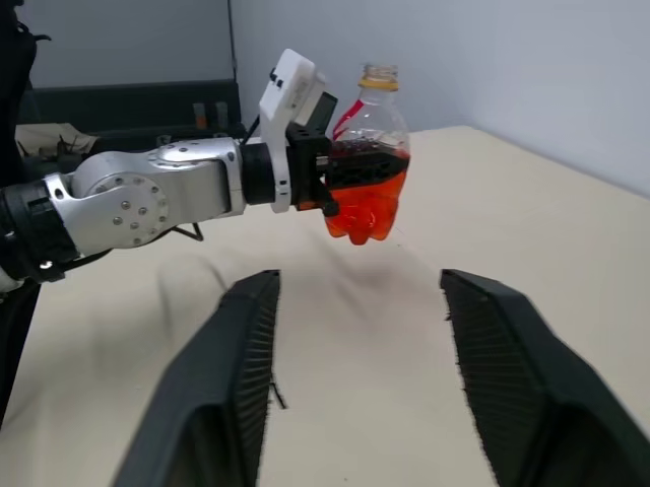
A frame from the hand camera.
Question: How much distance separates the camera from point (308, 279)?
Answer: Its depth is about 361mm.

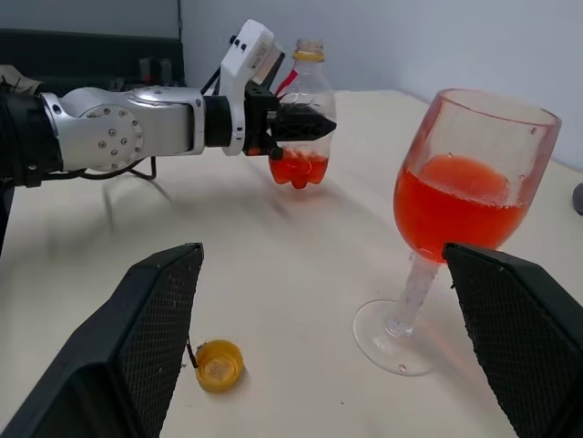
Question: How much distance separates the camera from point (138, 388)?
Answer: Its depth is about 63mm.

